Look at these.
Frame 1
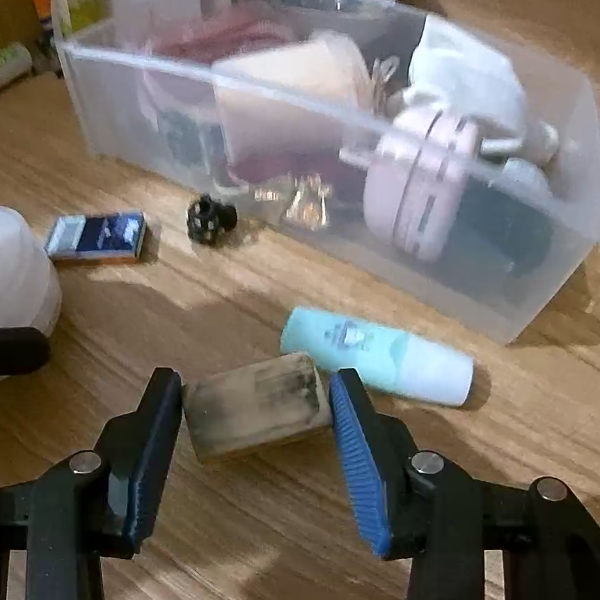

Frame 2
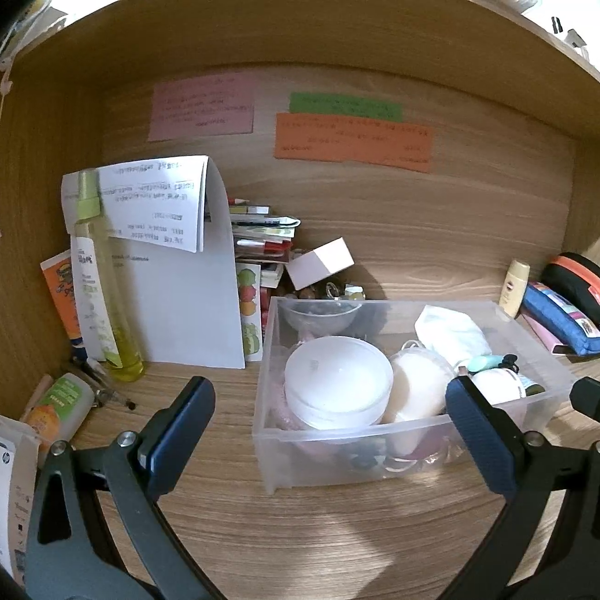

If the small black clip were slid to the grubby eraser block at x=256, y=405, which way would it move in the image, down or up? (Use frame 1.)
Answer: down
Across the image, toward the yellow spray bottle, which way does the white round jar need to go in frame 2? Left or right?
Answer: left
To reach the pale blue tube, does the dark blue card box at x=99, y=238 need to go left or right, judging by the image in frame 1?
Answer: right
